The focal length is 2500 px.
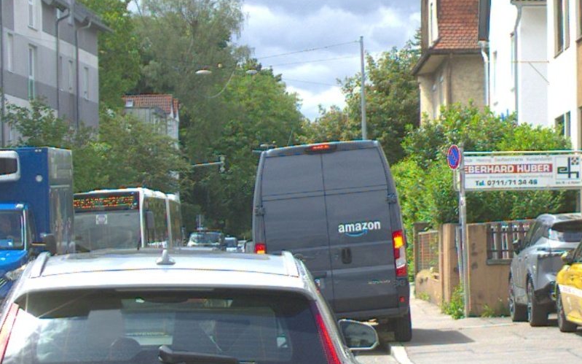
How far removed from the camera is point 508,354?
101 ft

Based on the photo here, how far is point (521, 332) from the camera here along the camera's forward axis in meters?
34.5

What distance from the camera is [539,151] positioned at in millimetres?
51095

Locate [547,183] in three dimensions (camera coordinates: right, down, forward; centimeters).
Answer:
(484, 3, 4722)

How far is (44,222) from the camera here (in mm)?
41045

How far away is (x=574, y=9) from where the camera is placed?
181 feet

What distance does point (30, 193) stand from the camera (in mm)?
41324

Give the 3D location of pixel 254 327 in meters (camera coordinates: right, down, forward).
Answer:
(-0.15, 0.61, 10.61)

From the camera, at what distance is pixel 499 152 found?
47.2 m

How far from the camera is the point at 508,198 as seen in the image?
48391mm

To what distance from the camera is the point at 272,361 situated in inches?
418
